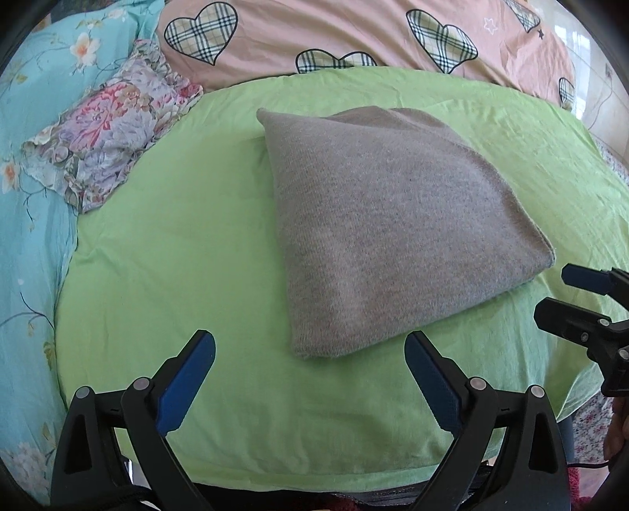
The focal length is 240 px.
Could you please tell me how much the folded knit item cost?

Sorry, the photo can't tell me its price.

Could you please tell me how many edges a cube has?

Twelve edges.

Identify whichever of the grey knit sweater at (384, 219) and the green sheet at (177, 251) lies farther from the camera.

The green sheet.

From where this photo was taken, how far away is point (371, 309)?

About 134 millimetres.

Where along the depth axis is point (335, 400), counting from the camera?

About 134 millimetres.

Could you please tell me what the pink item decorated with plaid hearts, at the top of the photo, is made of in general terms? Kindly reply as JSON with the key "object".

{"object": "pink fabric with plaid hearts"}

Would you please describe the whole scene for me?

A folded, greyish-brown knit item lies on a light green fabric surface, surrounded by patterned fabrics in blue, pink and floral prints. Black gripper jaws with dark blue pads reach in from the bottom and the right. Part of a person's hand is visible at the right edge.

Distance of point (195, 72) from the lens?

About 433 millimetres.

